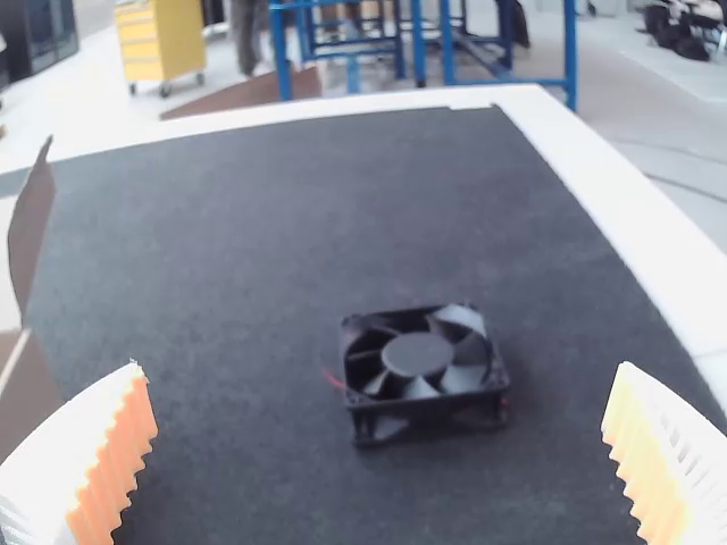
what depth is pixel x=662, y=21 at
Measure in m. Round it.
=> I'd estimate 5.96m.
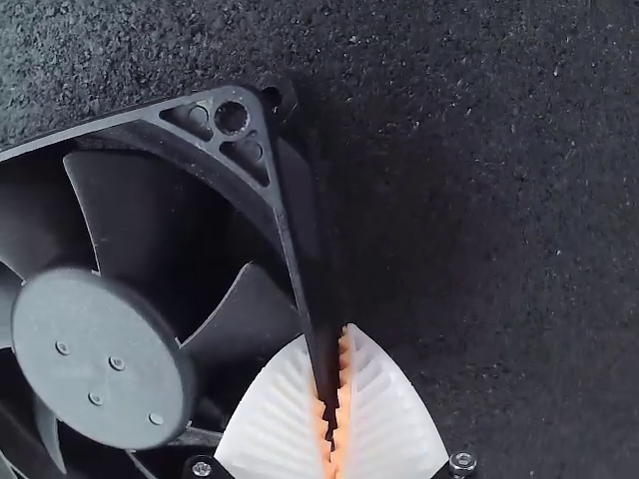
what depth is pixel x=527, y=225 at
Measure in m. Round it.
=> I'd estimate 0.11m.
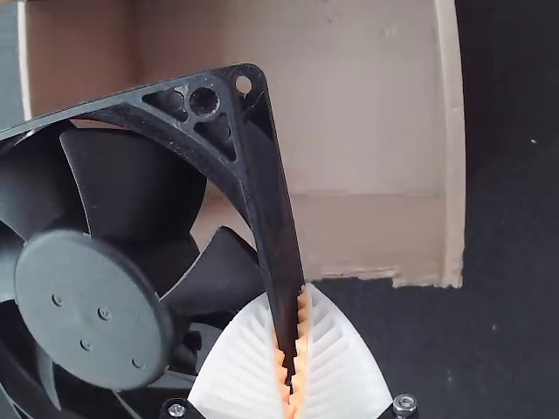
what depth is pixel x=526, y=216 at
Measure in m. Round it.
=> I'd estimate 0.22m.
